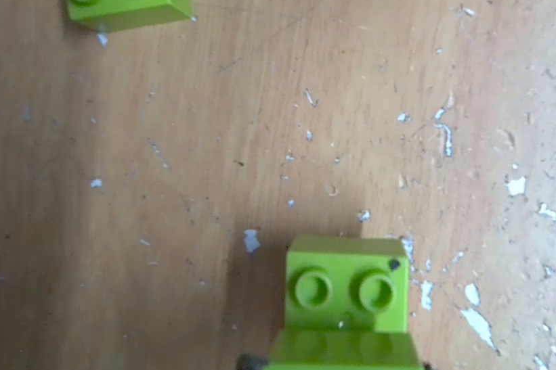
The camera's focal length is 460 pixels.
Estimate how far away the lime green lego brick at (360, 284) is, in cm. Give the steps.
True size ≈ 2.8 cm
Endpoints: (287, 281), (408, 286)
Size in pixels = sqrt((408 - 287)^2 + (286 - 281)^2) = 121 px
Depth = focal length * true size / size in pixels = 460 * 2.8 / 121 = 10.6 cm
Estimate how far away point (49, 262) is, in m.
0.157
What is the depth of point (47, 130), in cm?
15.6
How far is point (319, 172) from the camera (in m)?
0.153
